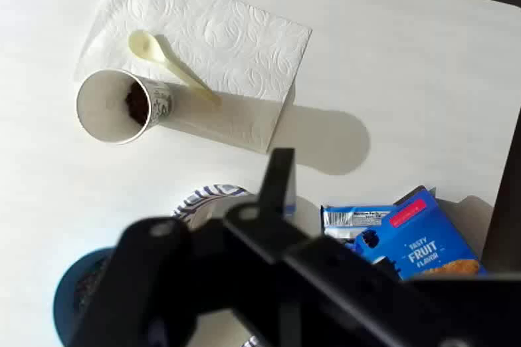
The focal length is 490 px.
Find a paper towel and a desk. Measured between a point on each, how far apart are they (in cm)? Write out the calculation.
Paper towel: pixel (222, 36), depth ~ 65.9 cm
Desk: pixel (403, 44), depth ~ 65.2 cm
Gap across the image ~ 24.3 cm
Depth gap = 65.9 - 65.2 = 0.7 cm
Total distance = sqrt(gap across the image**2 + depth gap**2) = sqrt(24.3**2 + 0.7**2) = 24.3 cm
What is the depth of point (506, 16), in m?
0.645
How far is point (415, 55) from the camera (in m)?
0.652
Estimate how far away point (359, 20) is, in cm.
65.1
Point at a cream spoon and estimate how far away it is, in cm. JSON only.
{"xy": [146, 46], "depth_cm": 66.1}
